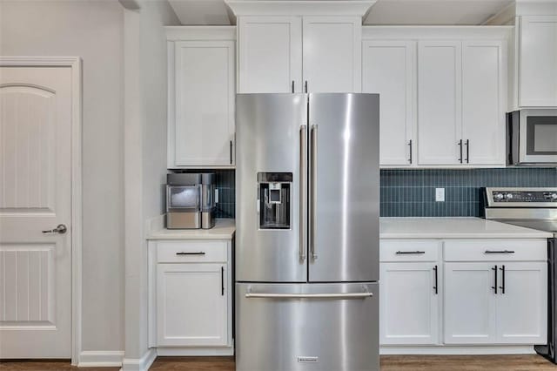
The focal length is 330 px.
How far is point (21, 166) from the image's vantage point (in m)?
2.27

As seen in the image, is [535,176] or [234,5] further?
[535,176]

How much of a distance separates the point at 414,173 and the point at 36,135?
2.99 m

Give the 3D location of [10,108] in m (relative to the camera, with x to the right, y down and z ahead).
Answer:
(-1.85, -0.53, 2.27)

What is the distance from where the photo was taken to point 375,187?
2.08m

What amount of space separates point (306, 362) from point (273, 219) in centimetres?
92

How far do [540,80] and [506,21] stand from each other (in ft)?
1.81

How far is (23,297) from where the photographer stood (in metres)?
2.27

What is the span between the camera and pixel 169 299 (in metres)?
2.23

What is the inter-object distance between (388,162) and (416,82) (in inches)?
26.7

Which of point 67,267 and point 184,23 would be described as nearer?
point 67,267

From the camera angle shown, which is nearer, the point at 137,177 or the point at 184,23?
the point at 137,177

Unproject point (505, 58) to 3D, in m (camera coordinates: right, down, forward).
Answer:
(1.82, -1.02, 2.64)

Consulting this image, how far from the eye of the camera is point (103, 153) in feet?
7.32

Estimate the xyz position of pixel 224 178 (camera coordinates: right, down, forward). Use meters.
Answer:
(-0.49, -0.07, 2.99)

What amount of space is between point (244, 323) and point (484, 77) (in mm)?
2619

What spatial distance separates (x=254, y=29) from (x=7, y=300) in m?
2.61

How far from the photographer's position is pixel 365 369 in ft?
6.84

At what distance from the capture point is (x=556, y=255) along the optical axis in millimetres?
2213

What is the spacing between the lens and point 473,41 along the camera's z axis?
104 inches

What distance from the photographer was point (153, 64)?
7.77ft
